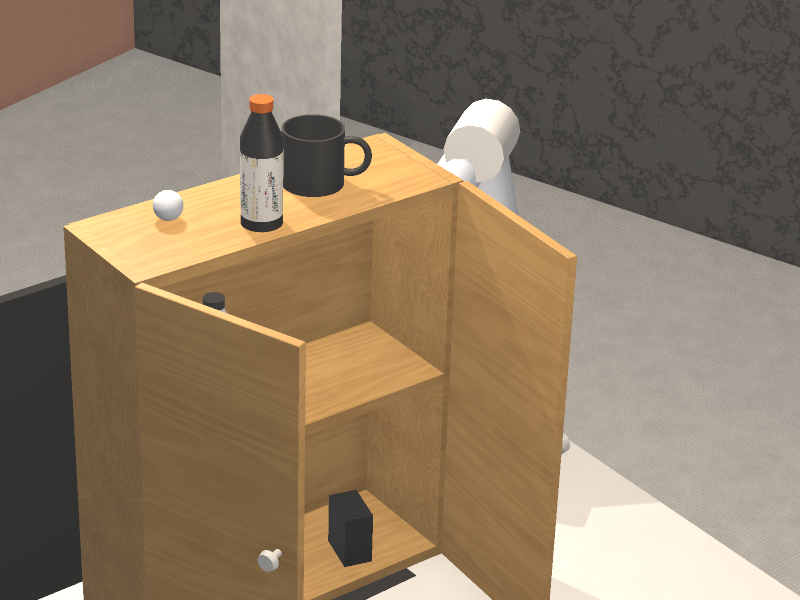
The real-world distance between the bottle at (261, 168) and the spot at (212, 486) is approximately 0.4 meters.
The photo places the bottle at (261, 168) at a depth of 2.7 meters.
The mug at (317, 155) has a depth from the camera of 2.8 meters.
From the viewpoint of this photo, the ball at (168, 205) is 2.8 meters away.
